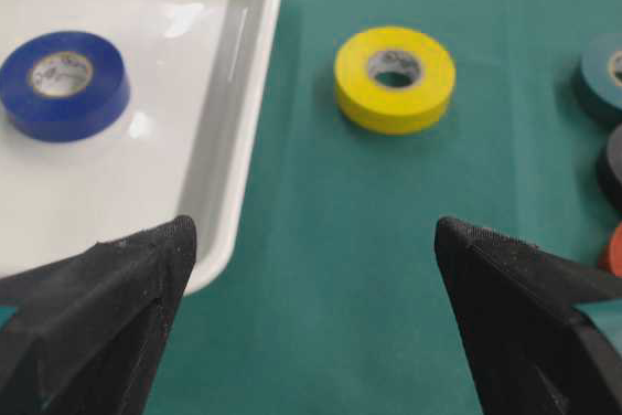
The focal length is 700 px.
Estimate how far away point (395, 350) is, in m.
0.358
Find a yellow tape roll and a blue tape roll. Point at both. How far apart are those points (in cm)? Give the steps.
Yellow tape roll: pixel (395, 74), depth ≈ 45.7 cm
Blue tape roll: pixel (62, 83), depth ≈ 43.9 cm
Difference across the image ≈ 21.1 cm
Depth difference = 45.7 - 43.9 = 1.8 cm
Distance = √(difference across the image² + depth difference²) = √(21.1² + 1.8²) = 21.2 cm
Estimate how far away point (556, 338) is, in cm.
9.5
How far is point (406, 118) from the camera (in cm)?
42.1
